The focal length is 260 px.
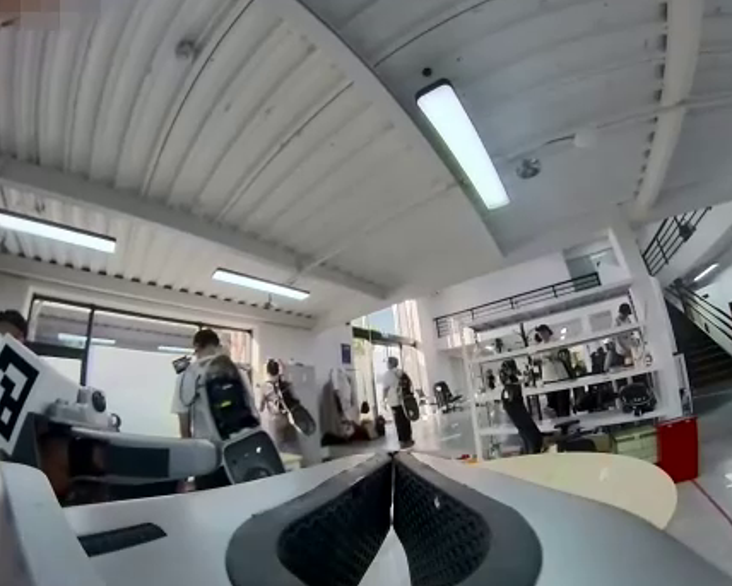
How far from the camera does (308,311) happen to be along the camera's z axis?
16.645 ft

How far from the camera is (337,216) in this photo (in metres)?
2.539

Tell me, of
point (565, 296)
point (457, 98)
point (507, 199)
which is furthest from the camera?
point (565, 296)

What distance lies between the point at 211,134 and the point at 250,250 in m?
1.260

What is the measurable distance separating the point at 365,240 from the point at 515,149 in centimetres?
176.4

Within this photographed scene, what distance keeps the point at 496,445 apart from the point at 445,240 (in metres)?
2.502

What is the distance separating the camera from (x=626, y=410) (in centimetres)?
157.5

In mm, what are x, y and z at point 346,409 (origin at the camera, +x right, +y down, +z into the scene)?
(-431, 2352, 4923)

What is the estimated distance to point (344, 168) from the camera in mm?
1995

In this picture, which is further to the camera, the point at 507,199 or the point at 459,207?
the point at 459,207

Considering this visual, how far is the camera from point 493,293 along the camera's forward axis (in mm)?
8065

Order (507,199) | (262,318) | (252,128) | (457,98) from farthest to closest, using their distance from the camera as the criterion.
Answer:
(262,318), (507,199), (252,128), (457,98)

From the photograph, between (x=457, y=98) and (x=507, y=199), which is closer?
(x=457, y=98)

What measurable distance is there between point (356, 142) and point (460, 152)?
2.442ft

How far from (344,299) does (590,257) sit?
7951 mm

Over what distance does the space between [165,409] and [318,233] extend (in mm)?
3481

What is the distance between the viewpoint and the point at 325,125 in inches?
64.06

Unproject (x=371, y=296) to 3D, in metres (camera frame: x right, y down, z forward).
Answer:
(0.091, 0.050, 3.985)

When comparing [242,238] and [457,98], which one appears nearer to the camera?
[457,98]

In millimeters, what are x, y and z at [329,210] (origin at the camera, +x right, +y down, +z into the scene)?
(-353, -785, 2455)

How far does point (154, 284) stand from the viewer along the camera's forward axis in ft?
10.790

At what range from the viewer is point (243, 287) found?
3794 millimetres

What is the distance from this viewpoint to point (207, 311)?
392.4cm
